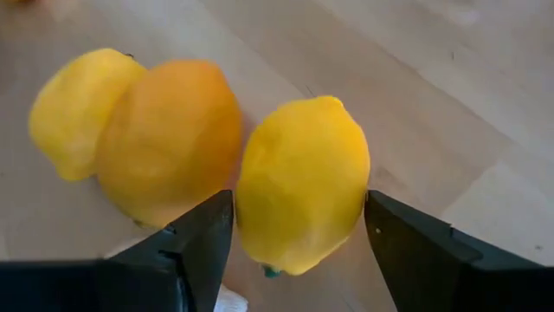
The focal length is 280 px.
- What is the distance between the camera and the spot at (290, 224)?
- 0.094 metres
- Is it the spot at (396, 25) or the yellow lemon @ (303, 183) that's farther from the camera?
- the spot at (396, 25)
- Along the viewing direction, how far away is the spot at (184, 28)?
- 0.195 metres
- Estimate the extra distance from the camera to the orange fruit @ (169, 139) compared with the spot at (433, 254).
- 0.037 metres
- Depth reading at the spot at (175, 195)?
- 0.108 metres
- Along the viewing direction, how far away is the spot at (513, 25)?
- 0.136 metres
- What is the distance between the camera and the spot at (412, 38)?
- 0.148 metres
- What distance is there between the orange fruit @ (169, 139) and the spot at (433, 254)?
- 0.091 metres
